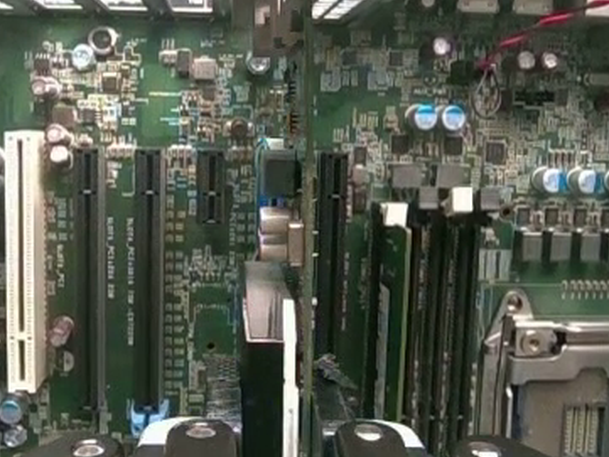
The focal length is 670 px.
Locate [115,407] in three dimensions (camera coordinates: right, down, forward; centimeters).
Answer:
(-6.6, 6.3, 23.3)

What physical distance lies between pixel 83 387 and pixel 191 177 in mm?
82

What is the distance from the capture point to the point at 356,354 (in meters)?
0.240

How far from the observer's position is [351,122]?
228 mm

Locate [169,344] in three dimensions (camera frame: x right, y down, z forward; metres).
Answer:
(-0.047, 0.041, 0.233)

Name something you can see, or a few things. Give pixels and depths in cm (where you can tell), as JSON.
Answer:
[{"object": "motherboard", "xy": [191, 113], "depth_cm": 22.1}, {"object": "gpu", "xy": [267, 344]}]

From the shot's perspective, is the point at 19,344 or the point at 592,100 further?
the point at 592,100

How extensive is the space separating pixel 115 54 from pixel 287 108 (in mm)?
61

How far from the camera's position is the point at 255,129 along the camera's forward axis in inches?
8.83

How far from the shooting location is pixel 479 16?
223 millimetres

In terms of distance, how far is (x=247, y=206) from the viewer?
0.228 m

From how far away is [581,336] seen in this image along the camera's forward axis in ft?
0.813

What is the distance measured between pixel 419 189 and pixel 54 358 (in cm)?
13.7

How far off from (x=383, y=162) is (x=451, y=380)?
0.081 meters

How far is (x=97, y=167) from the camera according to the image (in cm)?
21.3

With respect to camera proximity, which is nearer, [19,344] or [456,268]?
[19,344]

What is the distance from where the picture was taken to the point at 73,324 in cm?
22.6
